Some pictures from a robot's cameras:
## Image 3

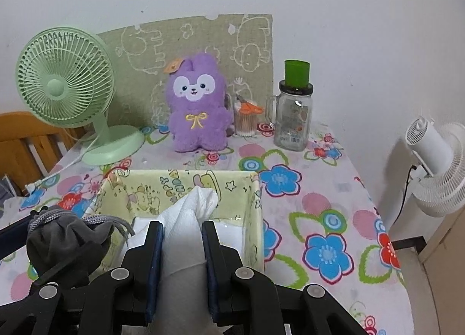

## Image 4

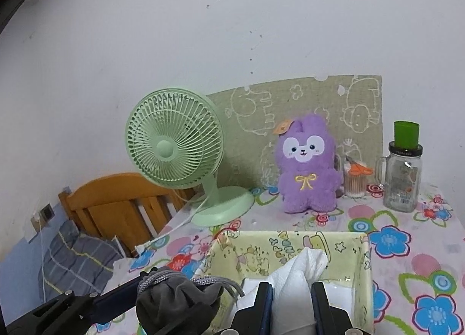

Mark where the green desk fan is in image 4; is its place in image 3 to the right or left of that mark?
left

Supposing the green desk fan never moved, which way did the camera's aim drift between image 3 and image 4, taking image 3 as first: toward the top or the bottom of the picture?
the top

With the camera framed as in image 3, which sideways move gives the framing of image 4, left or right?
left

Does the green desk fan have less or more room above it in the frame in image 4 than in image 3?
more

